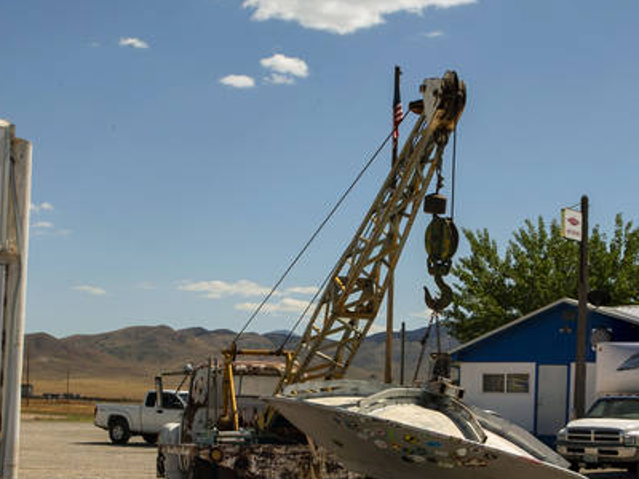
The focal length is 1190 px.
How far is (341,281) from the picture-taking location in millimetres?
18138

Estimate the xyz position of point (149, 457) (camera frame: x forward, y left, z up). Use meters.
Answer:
(28.50, 4.01, -5.18)

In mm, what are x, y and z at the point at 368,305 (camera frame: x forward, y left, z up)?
(17940, -744, -1002)

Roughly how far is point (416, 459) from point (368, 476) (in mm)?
1936

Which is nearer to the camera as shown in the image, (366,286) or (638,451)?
(366,286)

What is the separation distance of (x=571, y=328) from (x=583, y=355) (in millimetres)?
3558

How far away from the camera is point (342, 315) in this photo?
17.9m

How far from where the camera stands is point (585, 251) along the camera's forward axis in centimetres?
2919

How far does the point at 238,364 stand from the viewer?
1516 cm

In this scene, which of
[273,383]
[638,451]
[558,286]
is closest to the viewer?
[273,383]

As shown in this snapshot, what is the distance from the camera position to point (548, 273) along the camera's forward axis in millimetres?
47797

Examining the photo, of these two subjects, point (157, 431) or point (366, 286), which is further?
point (157, 431)

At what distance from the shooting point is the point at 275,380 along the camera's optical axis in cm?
1568

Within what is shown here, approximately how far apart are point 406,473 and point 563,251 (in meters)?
39.1

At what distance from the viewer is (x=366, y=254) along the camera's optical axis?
1803 cm

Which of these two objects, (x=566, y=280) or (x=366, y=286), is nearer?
(x=366, y=286)

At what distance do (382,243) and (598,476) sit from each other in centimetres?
975

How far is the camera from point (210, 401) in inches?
574

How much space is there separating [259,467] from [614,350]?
1544 centimetres

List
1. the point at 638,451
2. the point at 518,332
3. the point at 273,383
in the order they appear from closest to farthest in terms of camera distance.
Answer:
the point at 273,383, the point at 638,451, the point at 518,332

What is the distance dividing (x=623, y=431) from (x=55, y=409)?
5096cm

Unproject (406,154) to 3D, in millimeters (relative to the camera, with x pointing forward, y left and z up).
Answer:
(17502, -1288, 1250)

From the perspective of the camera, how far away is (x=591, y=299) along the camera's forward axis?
4262 centimetres
